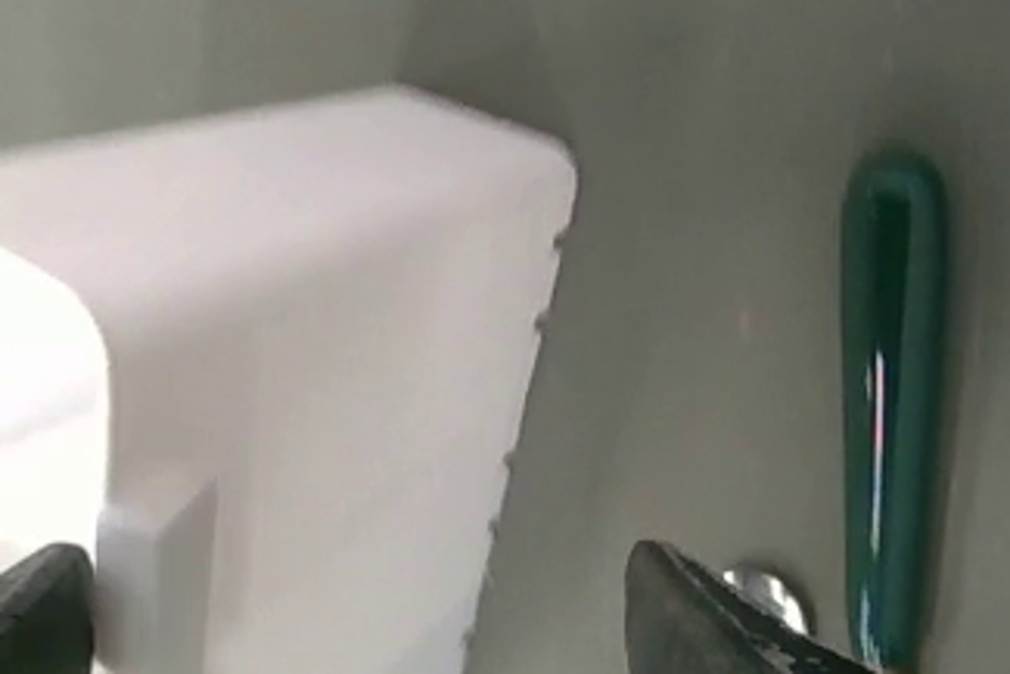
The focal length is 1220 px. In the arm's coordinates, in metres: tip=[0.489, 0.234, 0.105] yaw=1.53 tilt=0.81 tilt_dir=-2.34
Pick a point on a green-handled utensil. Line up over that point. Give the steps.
Green-handled utensil: at (896, 197)
Spot straight below the gripper: (655, 387)
Gap right in the picture ≈ 0.037 m
Gap up in the picture ≈ 0.040 m
Picture right, in the arm's axes = (cos(yaw), sin(yaw)) = (cos(1.53), sin(1.53)) = (0.041, 0.999)
Picture up, in the arm's axes = (-sin(yaw), cos(yaw)) = (-0.999, 0.041)
Move = gap right × picture right + gap up × picture up = 0.037 × (0.041, 0.999) + 0.040 × (-0.999, 0.041) = (-0.038, 0.039) m
Target = tip + move = (0.489, 0.234) + (-0.038, 0.039) = (0.451, 0.273) m
Distance to move = √((-0.038)² + 0.039²) = 0.054 m
Lined up before moving (within 0.02 m)? 0.054 ≥ 0.02, so no
